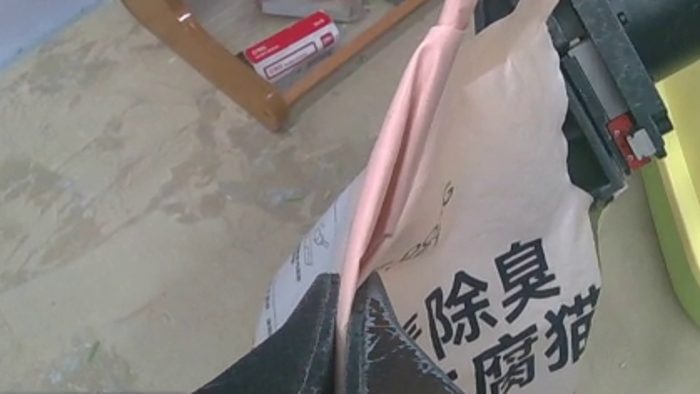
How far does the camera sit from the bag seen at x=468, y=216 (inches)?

around 7.1 inches

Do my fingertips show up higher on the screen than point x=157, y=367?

yes

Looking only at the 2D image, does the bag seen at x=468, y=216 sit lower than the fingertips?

no

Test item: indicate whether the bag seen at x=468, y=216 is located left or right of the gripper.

right

